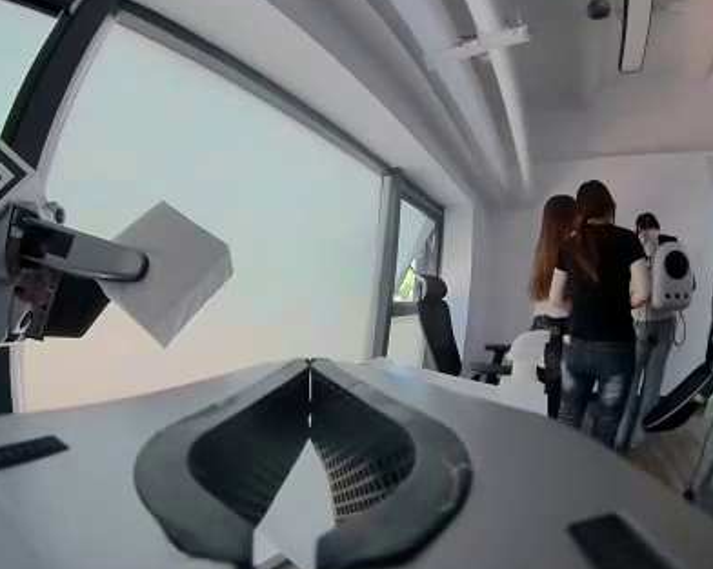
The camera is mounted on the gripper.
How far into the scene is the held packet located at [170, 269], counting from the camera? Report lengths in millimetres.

205mm.

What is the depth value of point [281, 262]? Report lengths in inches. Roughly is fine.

It's about 45in away.

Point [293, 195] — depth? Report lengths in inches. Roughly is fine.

Point [293, 195] sits about 45in away.

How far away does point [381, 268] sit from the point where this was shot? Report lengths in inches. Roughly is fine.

Estimated at 67in.

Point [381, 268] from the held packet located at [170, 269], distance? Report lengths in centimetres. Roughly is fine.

Estimated: 152cm.

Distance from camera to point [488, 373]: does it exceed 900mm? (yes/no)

Yes

